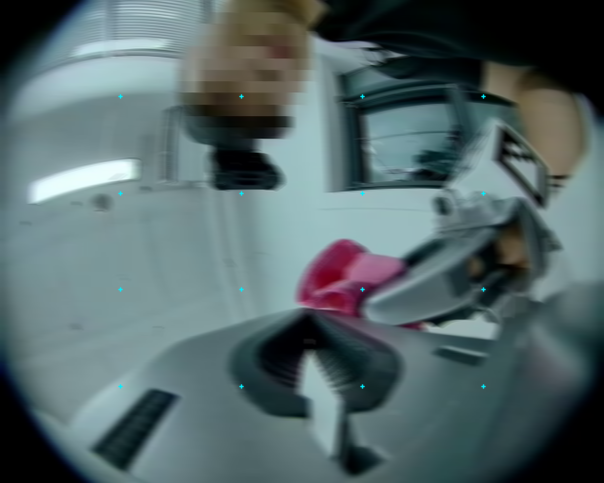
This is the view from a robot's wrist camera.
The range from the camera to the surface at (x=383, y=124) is 2.3 feet.
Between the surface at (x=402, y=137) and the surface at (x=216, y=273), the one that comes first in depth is the surface at (x=402, y=137).
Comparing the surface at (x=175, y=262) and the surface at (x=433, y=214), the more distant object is the surface at (x=175, y=262).
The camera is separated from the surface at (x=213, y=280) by 5.8 feet.
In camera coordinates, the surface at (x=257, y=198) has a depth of 4.7 feet.
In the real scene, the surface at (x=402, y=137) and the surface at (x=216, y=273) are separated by 7.9 feet, point to point.
